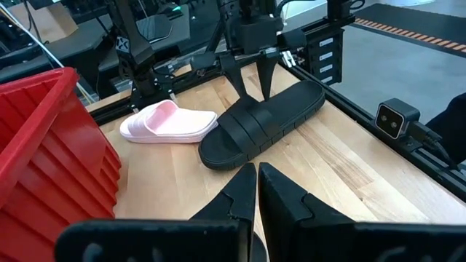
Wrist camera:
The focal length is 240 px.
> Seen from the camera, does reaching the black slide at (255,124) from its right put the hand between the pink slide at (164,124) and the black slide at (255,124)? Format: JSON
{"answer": "no"}
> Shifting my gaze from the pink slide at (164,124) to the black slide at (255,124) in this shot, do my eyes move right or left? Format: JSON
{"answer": "right"}
